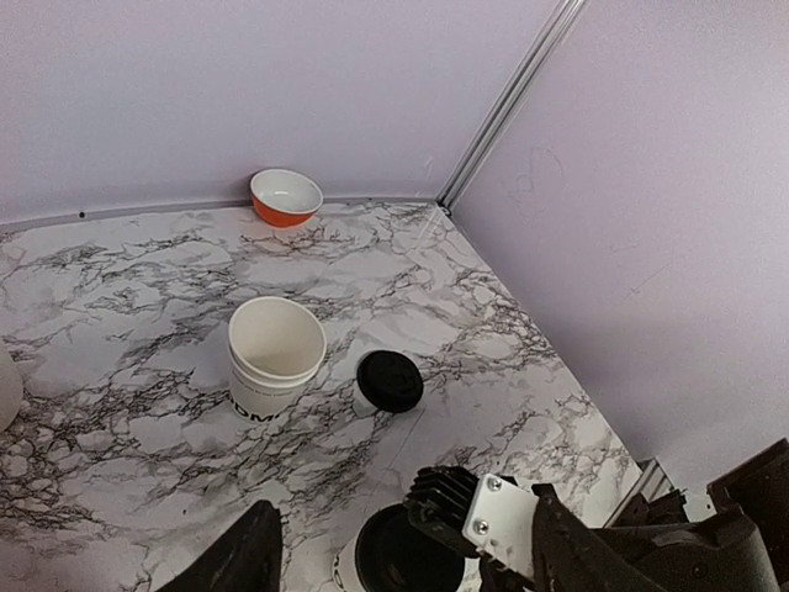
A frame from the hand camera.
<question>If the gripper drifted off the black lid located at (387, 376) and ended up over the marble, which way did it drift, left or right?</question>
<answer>left</answer>
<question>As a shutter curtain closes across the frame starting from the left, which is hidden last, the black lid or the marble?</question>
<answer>the black lid</answer>
